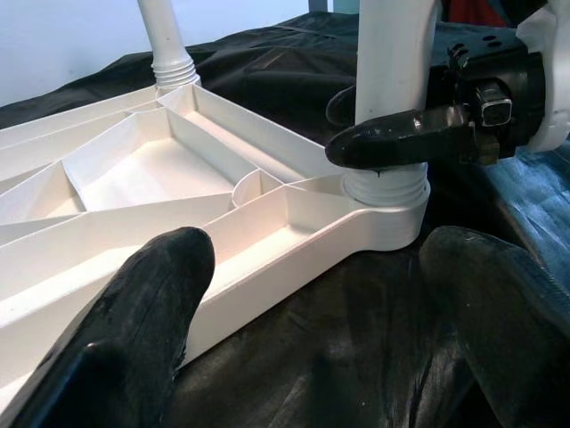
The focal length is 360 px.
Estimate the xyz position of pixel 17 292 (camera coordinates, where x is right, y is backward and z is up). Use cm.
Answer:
(-13.8, -18.4, -3.9)

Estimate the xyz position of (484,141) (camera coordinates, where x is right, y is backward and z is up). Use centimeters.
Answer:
(8.8, -16.2, 3.3)

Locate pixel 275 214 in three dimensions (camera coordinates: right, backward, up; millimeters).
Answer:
(-8, -213, 0)

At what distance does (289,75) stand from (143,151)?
0.16 meters

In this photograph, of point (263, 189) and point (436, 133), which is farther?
point (263, 189)

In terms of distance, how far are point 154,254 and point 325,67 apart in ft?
1.16

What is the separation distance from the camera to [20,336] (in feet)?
0.46

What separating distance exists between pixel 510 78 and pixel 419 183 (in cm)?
6.4

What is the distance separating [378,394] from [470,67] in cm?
14.3

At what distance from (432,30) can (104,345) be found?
6.80 inches

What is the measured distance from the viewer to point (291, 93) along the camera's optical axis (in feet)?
1.15

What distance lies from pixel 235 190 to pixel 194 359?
0.10 metres

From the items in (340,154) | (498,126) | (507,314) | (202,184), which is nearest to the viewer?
(507,314)

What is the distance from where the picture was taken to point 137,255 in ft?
0.26

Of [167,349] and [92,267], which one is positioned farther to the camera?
[92,267]

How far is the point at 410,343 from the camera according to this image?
15.7cm

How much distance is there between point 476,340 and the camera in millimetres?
78

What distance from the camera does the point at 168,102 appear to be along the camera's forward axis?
343mm

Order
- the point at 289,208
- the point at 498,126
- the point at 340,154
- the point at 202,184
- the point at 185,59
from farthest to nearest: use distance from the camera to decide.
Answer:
the point at 185,59, the point at 202,184, the point at 289,208, the point at 340,154, the point at 498,126

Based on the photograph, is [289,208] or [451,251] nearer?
[451,251]

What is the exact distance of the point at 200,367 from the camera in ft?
0.52

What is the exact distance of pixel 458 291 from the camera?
0.274ft

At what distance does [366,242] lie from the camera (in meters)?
0.20
